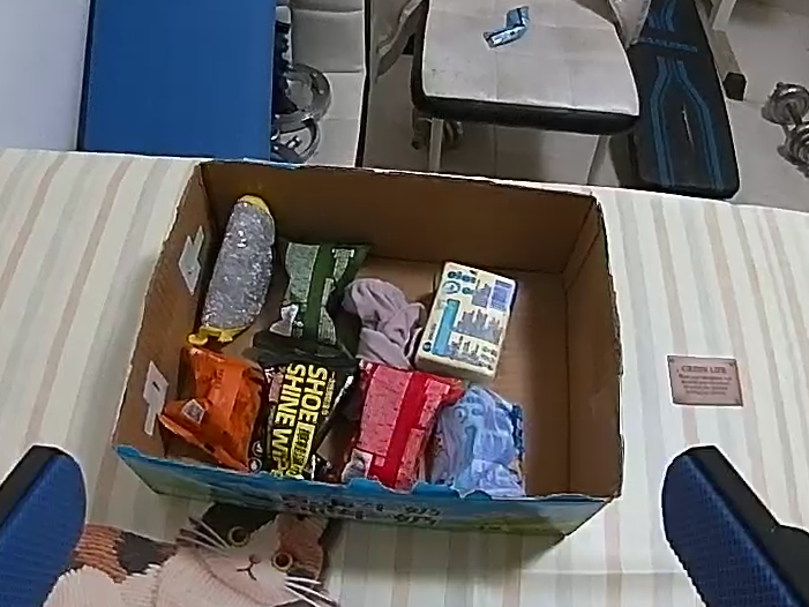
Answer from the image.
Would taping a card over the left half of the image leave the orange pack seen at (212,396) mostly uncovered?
no
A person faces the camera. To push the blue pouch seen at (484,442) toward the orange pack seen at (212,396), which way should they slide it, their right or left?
right
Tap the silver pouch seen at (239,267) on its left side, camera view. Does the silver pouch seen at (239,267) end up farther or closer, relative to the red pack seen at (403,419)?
closer
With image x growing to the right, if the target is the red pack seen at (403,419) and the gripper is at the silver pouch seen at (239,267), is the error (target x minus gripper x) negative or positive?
positive
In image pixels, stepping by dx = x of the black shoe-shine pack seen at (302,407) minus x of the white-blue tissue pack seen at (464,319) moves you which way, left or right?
left
